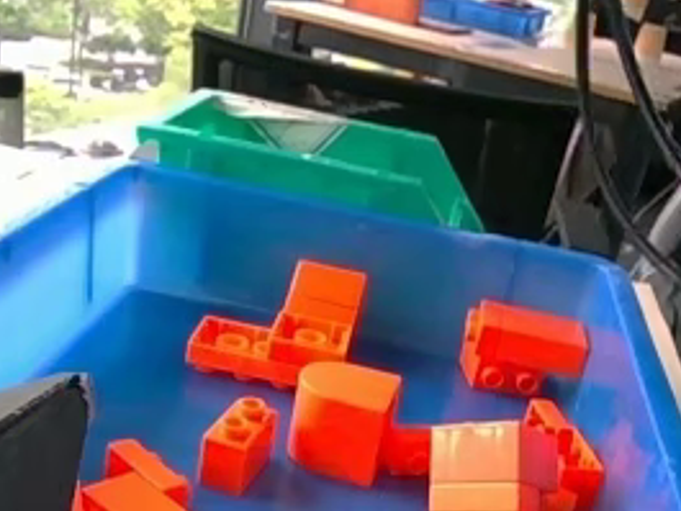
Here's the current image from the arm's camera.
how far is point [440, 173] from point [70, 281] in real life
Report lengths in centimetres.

around 24.6 cm

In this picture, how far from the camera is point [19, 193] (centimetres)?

around 61.0 cm

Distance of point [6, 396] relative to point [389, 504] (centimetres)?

around 26.2 cm

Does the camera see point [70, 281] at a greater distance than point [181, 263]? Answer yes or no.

no

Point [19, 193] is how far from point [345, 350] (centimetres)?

around 28.4 cm

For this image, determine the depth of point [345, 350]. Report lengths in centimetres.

around 41.3 cm

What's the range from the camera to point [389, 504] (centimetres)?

around 33.7 cm

